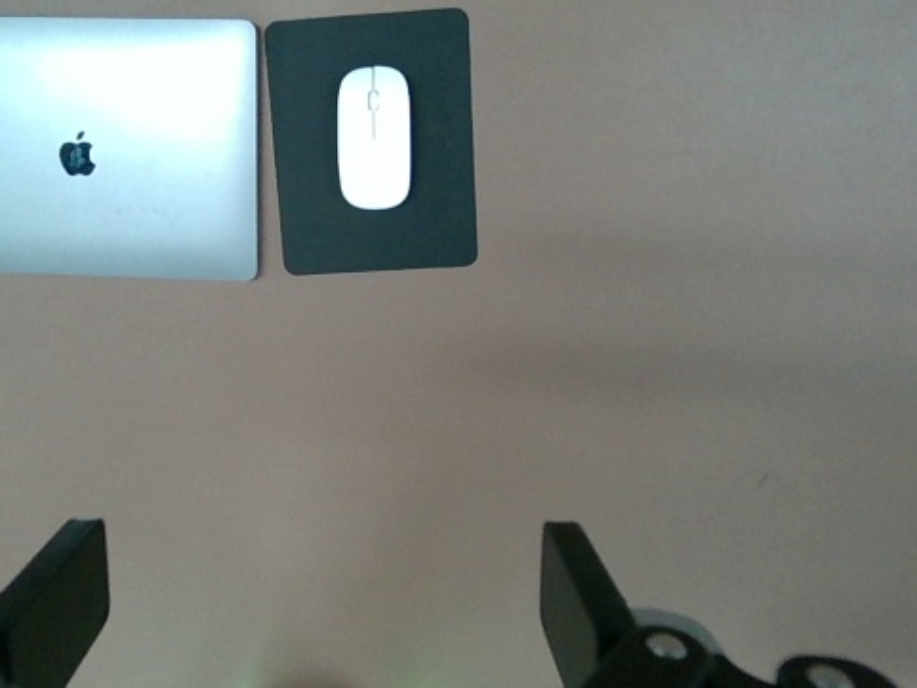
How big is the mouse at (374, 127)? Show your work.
True size ≈ 11.4 cm
Opposite edges: (374, 65), (374, 208)
Size in the image = 208 - 65 = 143 px
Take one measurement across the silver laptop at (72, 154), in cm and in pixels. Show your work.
True size ≈ 21.2 cm
Opposite edges: (71, 273), (75, 18)
Size in the image = sqrt((75 - 71)^2 + (273 - 18)^2) = 255 px
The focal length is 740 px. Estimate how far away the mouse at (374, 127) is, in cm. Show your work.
Depth = focal length * true size / size in the image = 740 * 11.4 / 143 = 59.0 cm
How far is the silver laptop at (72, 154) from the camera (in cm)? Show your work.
Depth = focal length * true size / size in the image = 740 * 21.2 / 255 = 61.5 cm
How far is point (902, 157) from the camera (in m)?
0.593
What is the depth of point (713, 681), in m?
0.099
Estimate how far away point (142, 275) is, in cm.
63.6
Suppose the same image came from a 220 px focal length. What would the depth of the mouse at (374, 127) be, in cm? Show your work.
Depth = focal length * true size / size in the image = 220 * 11.4 / 143 = 17.5 cm
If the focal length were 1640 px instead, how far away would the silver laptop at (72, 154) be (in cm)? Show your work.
Depth = focal length * true size / size in the image = 1640 * 21.2 / 255 = 136.3 cm
